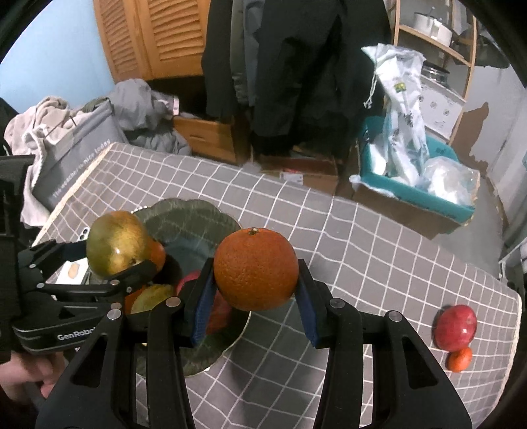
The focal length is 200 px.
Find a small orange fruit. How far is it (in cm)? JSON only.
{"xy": [255, 261], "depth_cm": 8.9}
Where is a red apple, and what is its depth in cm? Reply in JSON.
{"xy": [220, 314], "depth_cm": 17.7}
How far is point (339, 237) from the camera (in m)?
0.253
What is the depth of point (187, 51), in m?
0.504
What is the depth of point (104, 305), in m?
0.088
